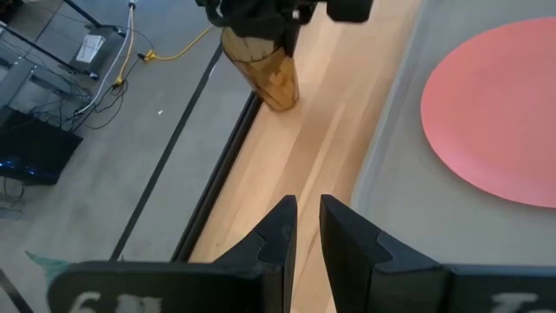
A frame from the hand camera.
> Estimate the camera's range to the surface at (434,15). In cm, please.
approximately 44.9 cm
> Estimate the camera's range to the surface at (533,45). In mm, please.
approximately 360 mm
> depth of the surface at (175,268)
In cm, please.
approximately 3.5 cm
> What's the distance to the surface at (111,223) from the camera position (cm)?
approximately 169.9 cm
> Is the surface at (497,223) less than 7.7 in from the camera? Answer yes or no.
no
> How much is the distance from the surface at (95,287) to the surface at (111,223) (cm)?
approximately 197.9 cm
